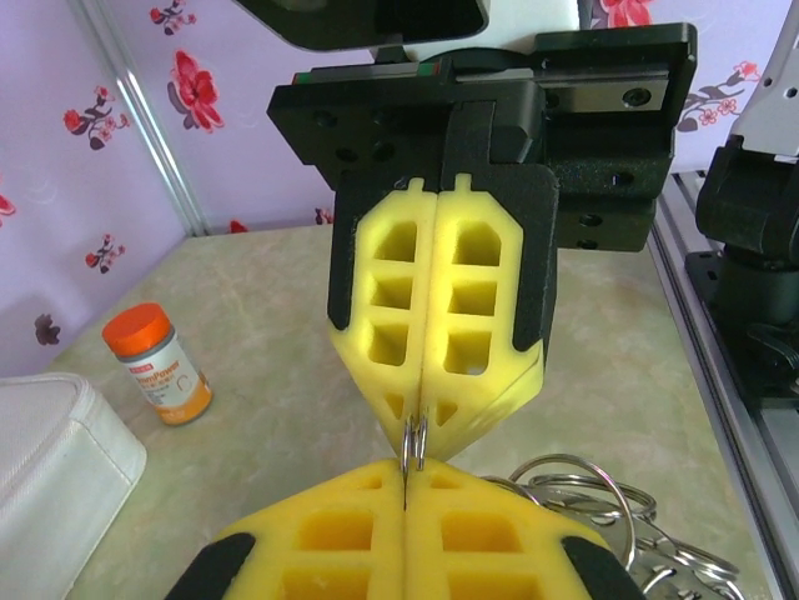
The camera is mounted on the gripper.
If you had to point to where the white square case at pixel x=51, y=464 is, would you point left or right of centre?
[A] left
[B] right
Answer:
A
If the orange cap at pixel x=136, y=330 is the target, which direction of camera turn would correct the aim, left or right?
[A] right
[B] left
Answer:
B
